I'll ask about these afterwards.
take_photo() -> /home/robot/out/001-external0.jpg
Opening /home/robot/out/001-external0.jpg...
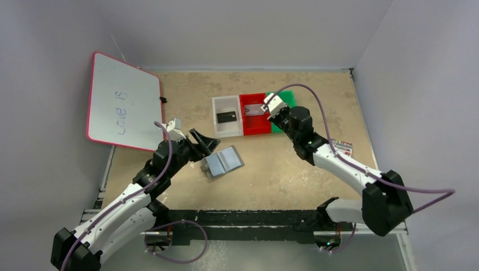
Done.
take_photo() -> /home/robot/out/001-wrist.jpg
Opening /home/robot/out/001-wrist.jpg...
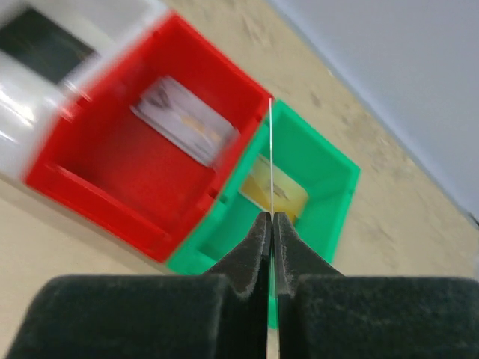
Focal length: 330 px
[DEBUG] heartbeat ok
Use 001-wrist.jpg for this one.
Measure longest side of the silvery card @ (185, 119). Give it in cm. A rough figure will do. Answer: 9 cm
